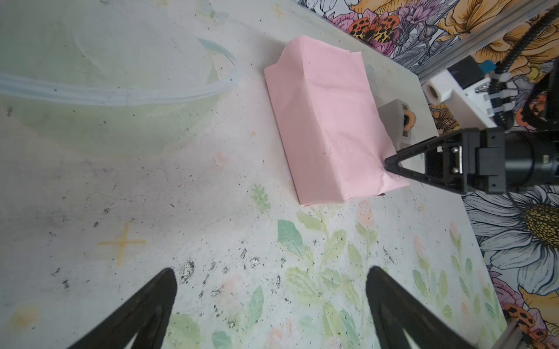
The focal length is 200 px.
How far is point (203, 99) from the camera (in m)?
0.25
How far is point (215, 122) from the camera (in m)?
0.25
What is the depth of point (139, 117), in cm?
20.4
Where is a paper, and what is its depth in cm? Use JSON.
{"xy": [336, 141], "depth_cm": 24.2}
